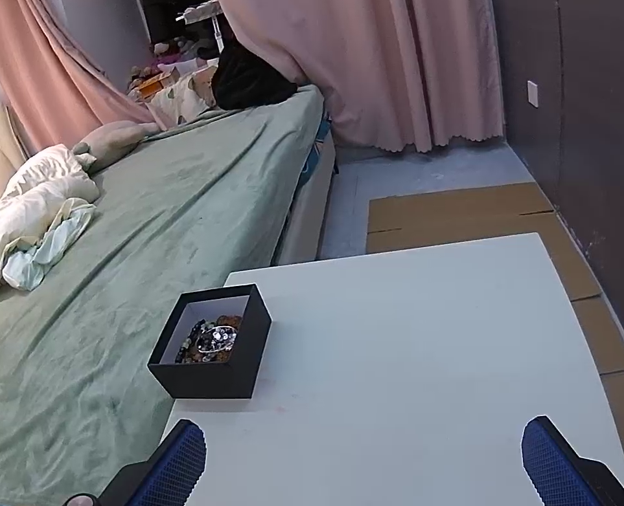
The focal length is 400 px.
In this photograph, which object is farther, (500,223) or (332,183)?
(332,183)

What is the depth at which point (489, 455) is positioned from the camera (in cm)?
26.8

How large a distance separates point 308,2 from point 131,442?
5.649 feet

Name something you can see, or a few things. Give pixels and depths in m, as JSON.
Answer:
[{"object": "jewelry", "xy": [214, 341], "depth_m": 0.442}, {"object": "table", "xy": [426, 362], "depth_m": 0.371}]

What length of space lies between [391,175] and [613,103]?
1124 millimetres

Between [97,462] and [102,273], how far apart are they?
484 mm

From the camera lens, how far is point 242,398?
1.309 feet

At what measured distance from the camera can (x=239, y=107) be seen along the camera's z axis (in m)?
1.62

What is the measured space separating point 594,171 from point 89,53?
2443mm

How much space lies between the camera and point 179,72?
1.94 metres

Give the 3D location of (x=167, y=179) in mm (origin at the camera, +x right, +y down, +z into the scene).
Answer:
(-441, -232, 1151)

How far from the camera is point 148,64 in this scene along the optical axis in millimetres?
2411

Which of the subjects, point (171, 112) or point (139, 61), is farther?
point (139, 61)

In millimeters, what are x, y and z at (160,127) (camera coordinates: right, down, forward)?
(-788, -664, 1891)

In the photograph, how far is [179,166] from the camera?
1.22 metres

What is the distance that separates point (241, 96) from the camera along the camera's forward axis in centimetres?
158.1

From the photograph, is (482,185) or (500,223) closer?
(500,223)

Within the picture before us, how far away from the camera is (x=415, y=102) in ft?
5.37
